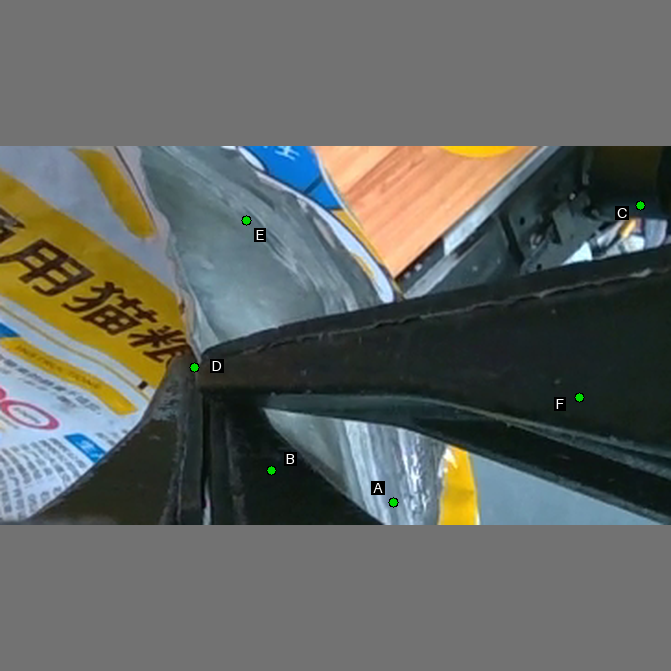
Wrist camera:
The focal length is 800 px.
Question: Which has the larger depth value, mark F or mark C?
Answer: mark C

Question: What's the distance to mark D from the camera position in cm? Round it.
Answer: 14

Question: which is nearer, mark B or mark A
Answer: mark B

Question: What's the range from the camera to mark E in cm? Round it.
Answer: 12

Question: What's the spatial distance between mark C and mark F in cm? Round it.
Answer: 54

